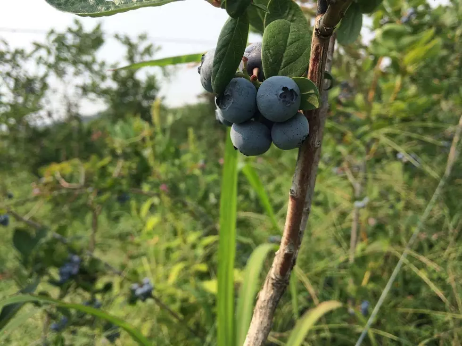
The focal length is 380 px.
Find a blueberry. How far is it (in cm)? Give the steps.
Pixel: (278, 98)
Edge pixels: (273, 121), (284, 76)
Size in pixels = sqrt((284 - 273)^2 + (121 - 76)^2) = 46 px
Actual size: about 1.5 cm
Depth = focal length * actual size / size in pixels = 380 * 1.5 / 46 = 12.4 cm
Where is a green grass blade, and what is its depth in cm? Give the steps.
Pixel: (166, 61)
Edge pixels: (114, 69), (202, 56)
Size in pixels = sqrt((202 - 114)^2 + (69 - 56)^2) = 89 px
Actual size: about 4.8 cm
Depth = focal length * actual size / size in pixels = 380 * 4.8 / 89 = 20.5 cm
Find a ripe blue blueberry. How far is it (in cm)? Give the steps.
Pixel: (237, 101)
Edge pixels: (231, 122), (244, 78)
Size in pixels = sqrt((244 - 231)^2 + (122 - 78)^2) = 46 px
Actual size: about 1.6 cm
Depth = focal length * actual size / size in pixels = 380 * 1.6 / 46 = 13.2 cm
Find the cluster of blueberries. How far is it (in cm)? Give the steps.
Pixel: (258, 106)
Edge pixels: (208, 52), (295, 147)
Size in pixels = sqrt((295 - 208)^2 + (147 - 52)^2) = 129 px
Actual size: about 4.4 cm
Depth = focal length * actual size / size in pixels = 380 * 4.4 / 129 = 13.0 cm
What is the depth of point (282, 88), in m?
0.12
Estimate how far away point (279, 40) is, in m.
0.12
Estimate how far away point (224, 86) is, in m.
0.12
